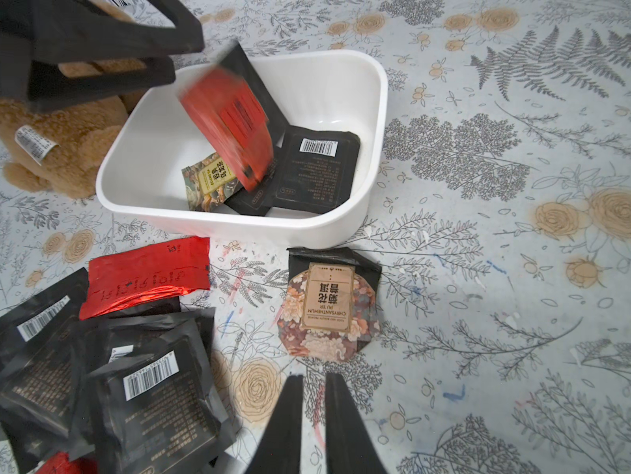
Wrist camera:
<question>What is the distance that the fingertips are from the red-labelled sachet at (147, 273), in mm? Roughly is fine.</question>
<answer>192</answer>
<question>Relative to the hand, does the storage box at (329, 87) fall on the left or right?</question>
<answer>right</answer>
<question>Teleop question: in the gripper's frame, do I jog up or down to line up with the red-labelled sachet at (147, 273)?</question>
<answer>down</answer>
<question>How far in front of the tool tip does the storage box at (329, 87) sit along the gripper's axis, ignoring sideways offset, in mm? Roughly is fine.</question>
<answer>223</answer>
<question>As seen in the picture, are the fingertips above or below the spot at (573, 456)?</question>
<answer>above</answer>
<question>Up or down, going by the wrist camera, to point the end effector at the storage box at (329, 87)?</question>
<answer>up</answer>
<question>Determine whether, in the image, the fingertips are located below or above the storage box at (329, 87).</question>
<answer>below</answer>
